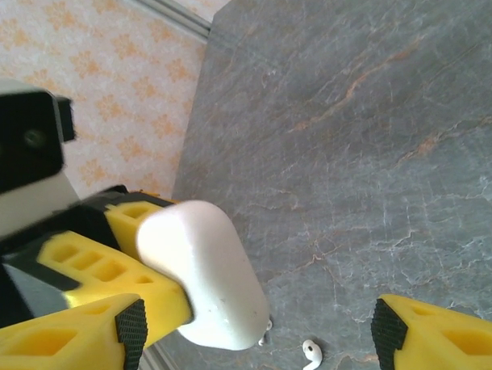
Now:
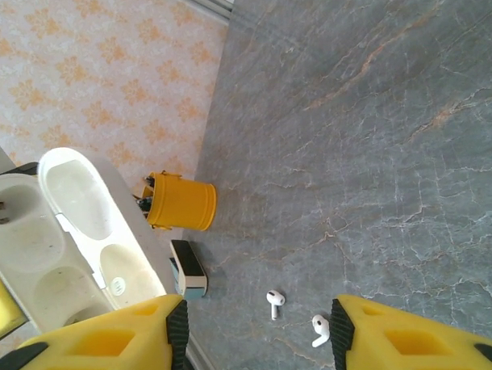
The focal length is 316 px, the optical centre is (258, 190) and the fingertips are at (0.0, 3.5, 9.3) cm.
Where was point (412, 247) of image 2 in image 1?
[402, 271]
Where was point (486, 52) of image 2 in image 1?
[466, 87]
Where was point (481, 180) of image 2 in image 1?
[467, 207]
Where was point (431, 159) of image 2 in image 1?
[418, 185]
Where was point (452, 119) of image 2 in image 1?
[437, 147]
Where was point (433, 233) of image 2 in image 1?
[423, 258]
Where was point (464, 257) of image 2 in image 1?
[454, 281]
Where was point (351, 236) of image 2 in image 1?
[340, 259]
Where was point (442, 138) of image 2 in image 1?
[428, 165]
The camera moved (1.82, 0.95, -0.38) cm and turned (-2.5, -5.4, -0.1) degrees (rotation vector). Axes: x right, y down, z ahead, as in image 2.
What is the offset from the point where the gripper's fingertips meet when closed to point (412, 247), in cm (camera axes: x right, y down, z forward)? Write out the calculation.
Same point in image 1: (402, 271)
Lens distortion: small
Corrected for the turn = (402, 271) rotated by (2.5, 5.4, 0.1) degrees = (438, 260)
Parallax in x = 438 − 412 = 26 px
Pixels from centre = 438 − 258 = 180 px
Depth = (focal length × move right − pixels from centre × move ahead) / parallax = (316 × 1.82 − 180 × (-0.38)) / 26 = (575.12 − (-68.4)) / 26 = 643.52 / 26 = 24.8 cm
Right of the camera ≈ 12.2 cm
Down from the camera ≈ 4.5 cm
Offset = (right, down, depth) − fingertips = (12.2, 4.5, 24.8) − (0.0, 3.5, 9.3) = (12.2, 1.0, 15.5) cm
Between the fingers? no
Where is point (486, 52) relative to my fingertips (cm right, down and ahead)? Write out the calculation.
Same point in image 1: (466, 87)
Lens distortion: small
Corrected for the turn = (466, 87) rotated by (2.5, 5.4, 0.1) degrees = (516, 64)
Parallax in x = 516 − 486 = 30 px
Pixels from centre = 516 − 258 = 258 px
Depth = (focal length × move right − pixels from centre × move ahead) / parallax = (316 × 1.82 − 258 × (-0.38)) / 30 = (575.12 − (-98.04)) / 30 = 673.16 / 30 = 22.4 cm
Right of the camera ≈ 16.4 cm
Down from the camera ≈ -9.8 cm
Offset = (right, down, depth) − fingertips = (16.4, -9.8, 22.4) − (0.0, 3.5, 9.3) = (16.4, -13.3, 13.1) cm
Between the fingers? no
